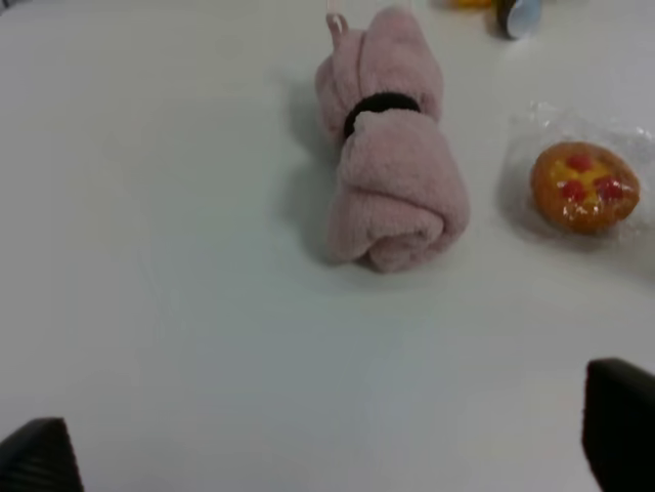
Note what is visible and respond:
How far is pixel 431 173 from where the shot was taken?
37.9 centimetres

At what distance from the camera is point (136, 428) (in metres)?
0.37

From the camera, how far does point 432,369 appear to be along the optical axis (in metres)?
0.38

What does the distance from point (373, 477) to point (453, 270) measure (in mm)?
149

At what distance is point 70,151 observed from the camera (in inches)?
19.91

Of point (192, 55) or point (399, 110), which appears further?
point (192, 55)

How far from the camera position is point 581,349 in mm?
388

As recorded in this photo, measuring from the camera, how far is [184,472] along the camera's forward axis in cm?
35.1

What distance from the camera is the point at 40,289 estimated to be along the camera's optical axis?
1.401 feet

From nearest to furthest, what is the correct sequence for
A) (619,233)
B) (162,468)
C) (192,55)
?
(162,468), (619,233), (192,55)

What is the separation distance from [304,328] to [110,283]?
0.14 meters

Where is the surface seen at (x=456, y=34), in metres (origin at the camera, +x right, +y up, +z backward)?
(0.121, 0.191, -0.580)

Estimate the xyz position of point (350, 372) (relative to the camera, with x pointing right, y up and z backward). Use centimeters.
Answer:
(1.5, -8.1, -38.3)

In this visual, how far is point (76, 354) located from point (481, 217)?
289mm

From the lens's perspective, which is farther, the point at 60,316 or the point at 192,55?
the point at 192,55

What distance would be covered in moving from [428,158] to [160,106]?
0.863 ft

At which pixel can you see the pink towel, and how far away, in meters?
[389, 190], 0.377 meters

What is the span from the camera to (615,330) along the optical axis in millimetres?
395
